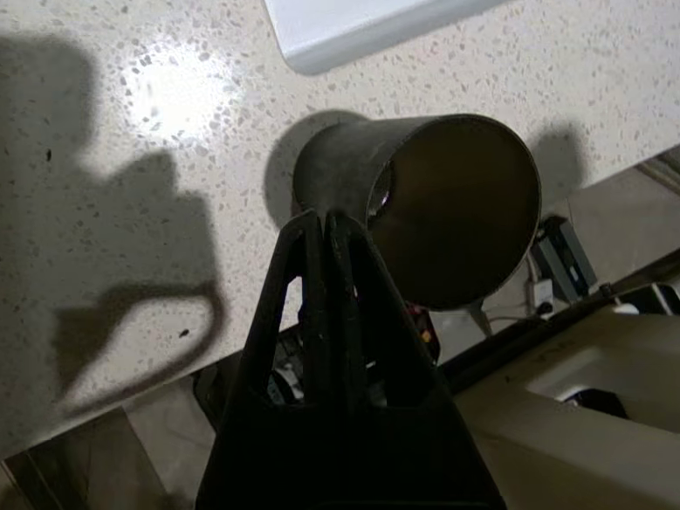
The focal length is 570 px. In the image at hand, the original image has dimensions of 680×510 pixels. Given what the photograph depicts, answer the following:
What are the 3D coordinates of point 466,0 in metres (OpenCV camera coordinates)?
(0.071, -0.146, 0.336)

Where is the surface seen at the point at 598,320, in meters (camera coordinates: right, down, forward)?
(0.196, 0.051, 0.458)

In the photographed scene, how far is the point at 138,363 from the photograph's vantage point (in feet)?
1.003

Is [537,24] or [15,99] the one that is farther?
[537,24]

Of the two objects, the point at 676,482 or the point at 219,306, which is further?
the point at 219,306

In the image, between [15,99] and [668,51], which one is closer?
[15,99]

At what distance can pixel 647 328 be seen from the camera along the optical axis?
1.347ft

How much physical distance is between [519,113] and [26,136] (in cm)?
28.0

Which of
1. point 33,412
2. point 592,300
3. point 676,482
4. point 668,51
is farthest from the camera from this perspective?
point 592,300

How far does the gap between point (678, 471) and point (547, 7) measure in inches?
10.08

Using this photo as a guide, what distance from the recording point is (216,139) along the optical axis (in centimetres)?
29.3

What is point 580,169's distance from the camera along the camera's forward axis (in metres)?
0.387

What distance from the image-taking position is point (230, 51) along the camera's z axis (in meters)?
0.287

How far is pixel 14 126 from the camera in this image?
255 millimetres

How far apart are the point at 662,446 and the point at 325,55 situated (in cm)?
24.8

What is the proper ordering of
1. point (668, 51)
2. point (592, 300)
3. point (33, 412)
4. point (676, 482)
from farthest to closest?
point (592, 300)
point (668, 51)
point (33, 412)
point (676, 482)

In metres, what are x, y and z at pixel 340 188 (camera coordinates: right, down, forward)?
(-0.001, -0.028, 0.237)

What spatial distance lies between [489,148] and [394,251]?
0.073 metres

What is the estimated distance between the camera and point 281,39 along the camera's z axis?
296 millimetres

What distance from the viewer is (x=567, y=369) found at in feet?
1.364

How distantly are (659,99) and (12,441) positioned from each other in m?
0.449

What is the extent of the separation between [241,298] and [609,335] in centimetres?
27.1

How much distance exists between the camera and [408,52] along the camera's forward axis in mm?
324
